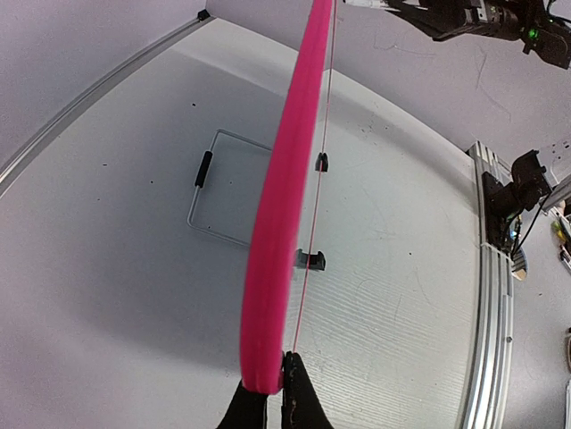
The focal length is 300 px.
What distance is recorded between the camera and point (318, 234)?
39.4 cm

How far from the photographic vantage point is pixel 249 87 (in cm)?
50.2

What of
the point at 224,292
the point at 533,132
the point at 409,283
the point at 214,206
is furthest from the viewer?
the point at 533,132

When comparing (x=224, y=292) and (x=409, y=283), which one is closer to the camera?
(x=224, y=292)

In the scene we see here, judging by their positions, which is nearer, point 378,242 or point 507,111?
point 378,242

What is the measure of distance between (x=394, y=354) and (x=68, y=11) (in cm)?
64.0

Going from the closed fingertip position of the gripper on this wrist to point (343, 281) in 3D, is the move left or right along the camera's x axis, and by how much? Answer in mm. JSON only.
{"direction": "right", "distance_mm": 83}

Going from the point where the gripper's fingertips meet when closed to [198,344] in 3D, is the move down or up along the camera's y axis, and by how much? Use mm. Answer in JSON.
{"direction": "down", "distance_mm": 86}

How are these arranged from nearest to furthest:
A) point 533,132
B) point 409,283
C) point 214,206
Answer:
point 214,206, point 409,283, point 533,132

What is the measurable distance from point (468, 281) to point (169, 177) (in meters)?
0.492

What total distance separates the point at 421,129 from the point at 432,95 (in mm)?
88

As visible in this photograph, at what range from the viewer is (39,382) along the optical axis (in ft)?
0.679

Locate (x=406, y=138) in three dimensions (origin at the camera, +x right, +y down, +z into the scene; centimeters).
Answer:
(26.3, -14.5, 57.2)

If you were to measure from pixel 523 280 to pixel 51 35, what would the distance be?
91.6cm

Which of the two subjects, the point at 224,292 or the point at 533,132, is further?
the point at 533,132

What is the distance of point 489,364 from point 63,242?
615 millimetres

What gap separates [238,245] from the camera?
352 mm

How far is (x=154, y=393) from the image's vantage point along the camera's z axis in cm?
24.4

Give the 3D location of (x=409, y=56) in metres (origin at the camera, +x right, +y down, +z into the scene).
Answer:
(0.283, -0.328, 0.558)

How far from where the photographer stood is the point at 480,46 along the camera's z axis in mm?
471

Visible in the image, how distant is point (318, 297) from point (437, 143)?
47.3cm

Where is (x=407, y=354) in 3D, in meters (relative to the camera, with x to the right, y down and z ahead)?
(0.169, 0.189, 0.342)

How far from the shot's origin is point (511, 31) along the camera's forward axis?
270 millimetres

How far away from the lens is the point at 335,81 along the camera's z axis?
0.597m

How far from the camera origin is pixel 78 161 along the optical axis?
1.109 ft

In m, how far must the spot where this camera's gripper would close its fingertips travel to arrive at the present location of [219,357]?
0.222

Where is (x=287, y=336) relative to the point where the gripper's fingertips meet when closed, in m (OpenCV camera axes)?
(0.011, 0.088, 0.221)
